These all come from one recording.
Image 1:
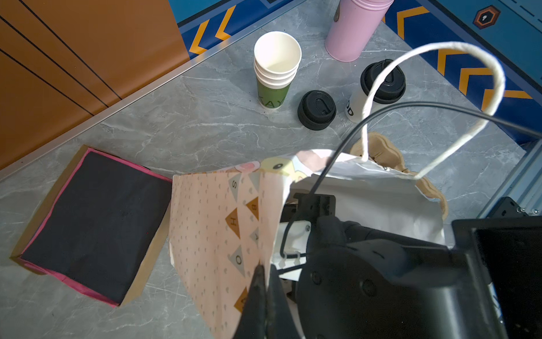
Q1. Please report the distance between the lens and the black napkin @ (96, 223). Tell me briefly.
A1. Maybe 34.7 cm.

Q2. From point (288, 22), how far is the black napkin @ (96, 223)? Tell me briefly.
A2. Roughly 65.7 cm in a straight line.

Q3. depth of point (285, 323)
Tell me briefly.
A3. Approximately 6.2 cm.

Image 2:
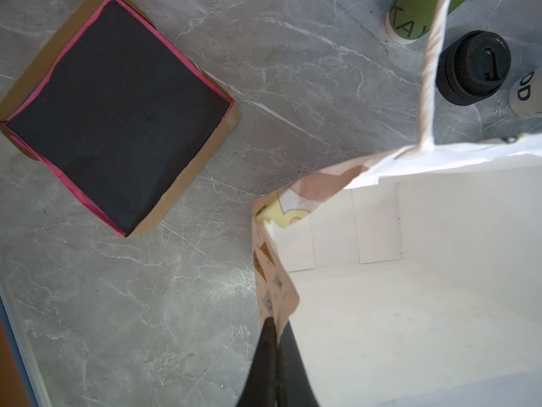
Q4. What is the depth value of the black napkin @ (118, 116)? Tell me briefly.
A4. 28.8 cm.

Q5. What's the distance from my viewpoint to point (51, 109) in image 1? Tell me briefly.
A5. It's roughly 39.3 cm from the lens.

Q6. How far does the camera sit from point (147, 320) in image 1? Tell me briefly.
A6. That's 35.2 cm.

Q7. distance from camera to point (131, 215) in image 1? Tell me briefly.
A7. Depth: 35.6 cm.

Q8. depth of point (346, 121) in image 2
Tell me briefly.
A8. Close to 33.8 cm.

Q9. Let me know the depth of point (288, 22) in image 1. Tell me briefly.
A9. I'd estimate 56.5 cm.

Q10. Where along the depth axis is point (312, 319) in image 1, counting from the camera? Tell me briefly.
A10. Somewhere near 11.3 cm.

